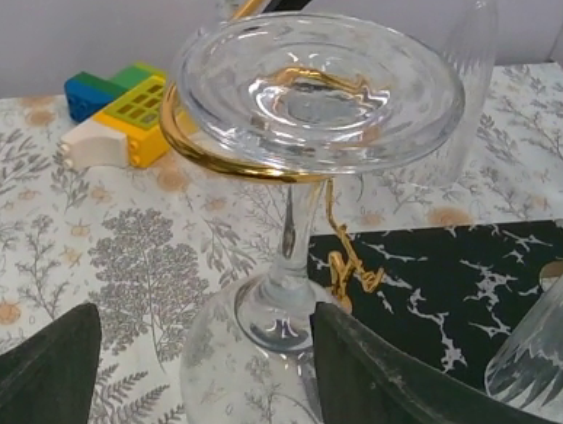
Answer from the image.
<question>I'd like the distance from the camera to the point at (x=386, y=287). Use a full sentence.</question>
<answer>From the lens, the point at (x=386, y=287) is about 0.415 m away.</answer>
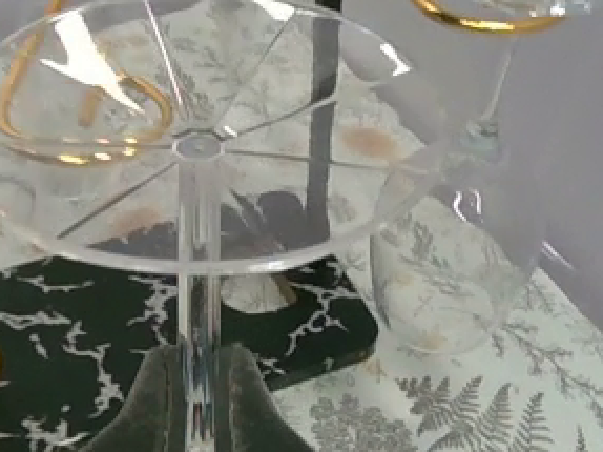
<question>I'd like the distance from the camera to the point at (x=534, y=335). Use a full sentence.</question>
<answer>From the lens, the point at (x=534, y=335) is about 0.553 m away.</answer>
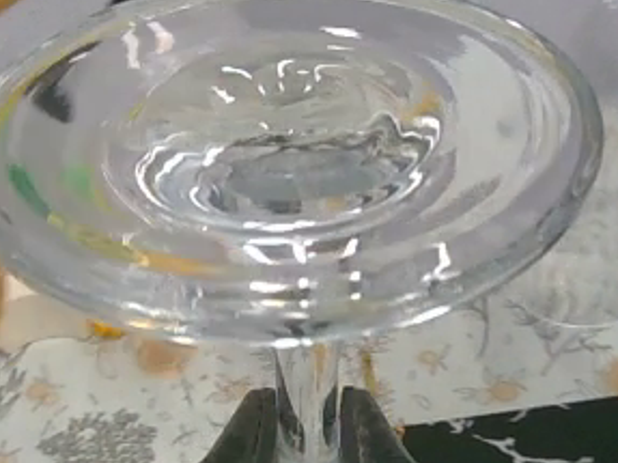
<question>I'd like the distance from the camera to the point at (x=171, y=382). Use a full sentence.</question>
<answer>From the lens, the point at (x=171, y=382) is about 0.429 m away.</answer>
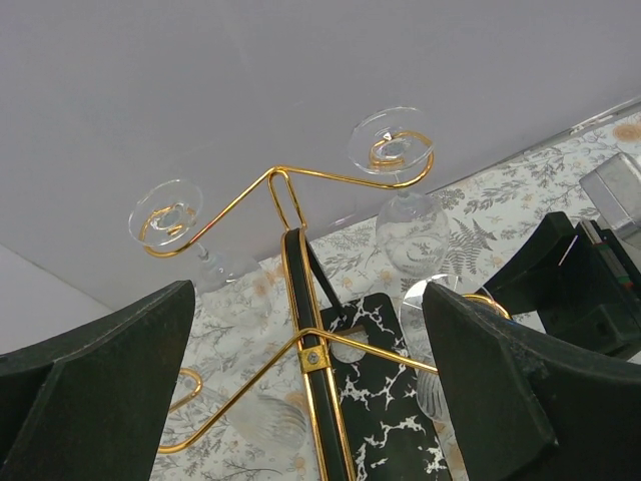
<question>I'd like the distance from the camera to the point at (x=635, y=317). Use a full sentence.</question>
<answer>From the lens, the point at (x=635, y=317) is about 0.203 m away.</answer>
